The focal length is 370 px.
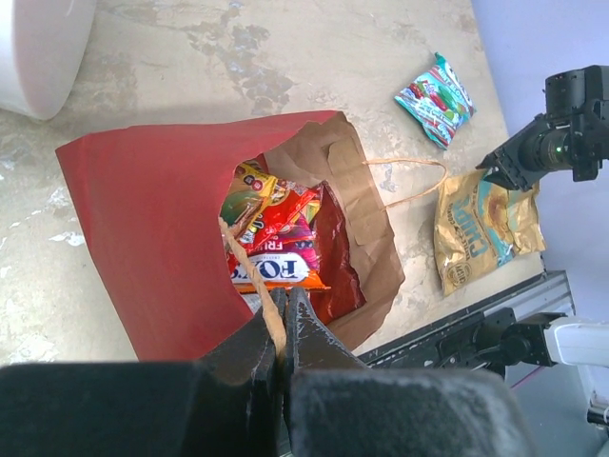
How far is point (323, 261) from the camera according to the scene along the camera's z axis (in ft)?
1.403

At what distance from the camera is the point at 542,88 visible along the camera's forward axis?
75.1 cm

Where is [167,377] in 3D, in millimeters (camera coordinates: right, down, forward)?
(-12, 13, 32)

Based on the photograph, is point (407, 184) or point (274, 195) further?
point (407, 184)

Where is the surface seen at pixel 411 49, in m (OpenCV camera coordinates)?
(0.194, -0.348, 0.699)

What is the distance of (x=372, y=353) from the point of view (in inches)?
22.68

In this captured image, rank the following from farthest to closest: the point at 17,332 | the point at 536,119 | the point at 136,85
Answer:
the point at 536,119 > the point at 136,85 > the point at 17,332

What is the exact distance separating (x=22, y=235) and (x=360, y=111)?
0.505 metres

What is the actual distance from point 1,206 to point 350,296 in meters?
0.396

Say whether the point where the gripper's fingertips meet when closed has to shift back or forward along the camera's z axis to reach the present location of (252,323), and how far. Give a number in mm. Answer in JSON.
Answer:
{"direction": "back", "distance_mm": 45}

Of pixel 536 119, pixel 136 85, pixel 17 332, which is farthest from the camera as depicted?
pixel 536 119

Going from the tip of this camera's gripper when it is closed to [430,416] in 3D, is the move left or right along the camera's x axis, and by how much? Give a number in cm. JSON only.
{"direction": "right", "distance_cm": 1.8}

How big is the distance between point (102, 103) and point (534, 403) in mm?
881

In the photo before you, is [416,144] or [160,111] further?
[416,144]

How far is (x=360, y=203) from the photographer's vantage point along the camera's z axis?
1.531 ft

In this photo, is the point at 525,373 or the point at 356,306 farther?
the point at 525,373

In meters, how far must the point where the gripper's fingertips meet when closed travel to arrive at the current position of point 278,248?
0.255

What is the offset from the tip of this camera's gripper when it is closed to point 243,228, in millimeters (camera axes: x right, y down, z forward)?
(-59, -28, 229)

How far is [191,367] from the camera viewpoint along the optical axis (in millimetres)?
34

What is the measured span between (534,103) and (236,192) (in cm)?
71.5

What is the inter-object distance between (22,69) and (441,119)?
0.599 meters

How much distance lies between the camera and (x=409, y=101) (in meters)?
0.649

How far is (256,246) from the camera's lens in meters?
0.390

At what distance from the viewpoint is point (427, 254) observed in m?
0.651

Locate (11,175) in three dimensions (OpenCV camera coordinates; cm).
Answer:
(-33.0, -6.2, 40.6)

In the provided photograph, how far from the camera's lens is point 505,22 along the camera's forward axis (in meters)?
0.788

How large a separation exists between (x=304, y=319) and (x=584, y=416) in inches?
37.05
